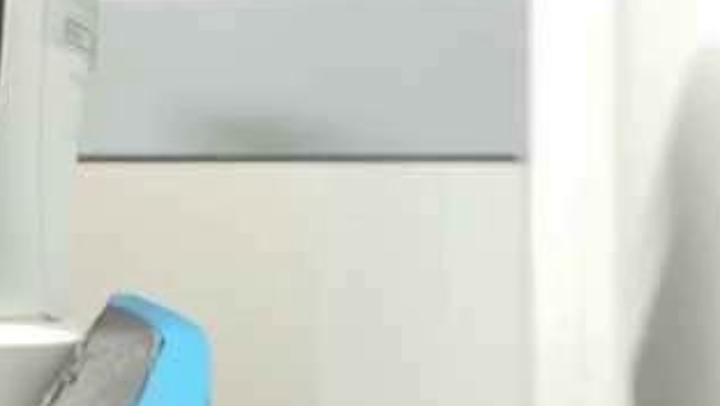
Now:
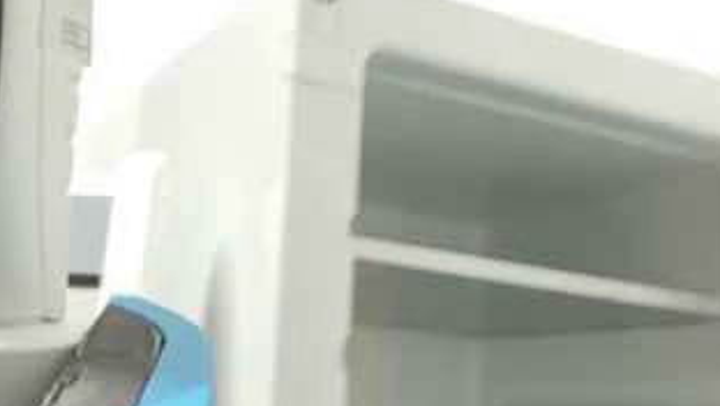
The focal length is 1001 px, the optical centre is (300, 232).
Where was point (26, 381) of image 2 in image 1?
moved
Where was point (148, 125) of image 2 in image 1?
out of view
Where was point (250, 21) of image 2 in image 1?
out of view
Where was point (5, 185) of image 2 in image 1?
moved
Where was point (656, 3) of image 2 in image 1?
out of view
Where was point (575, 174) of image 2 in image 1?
out of view
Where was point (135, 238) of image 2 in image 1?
[593, 80]
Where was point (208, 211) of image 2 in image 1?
out of view
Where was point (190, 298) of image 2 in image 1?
[632, 140]
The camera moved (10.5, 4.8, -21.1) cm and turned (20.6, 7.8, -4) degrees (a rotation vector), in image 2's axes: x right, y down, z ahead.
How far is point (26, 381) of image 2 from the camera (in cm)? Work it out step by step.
In image 1: it moved, so can't triangulate
Depth ≈ 12.2 cm
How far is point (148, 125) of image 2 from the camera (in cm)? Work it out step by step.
In image 1: out of view, so can't triangulate
Depth ≈ 60.5 cm
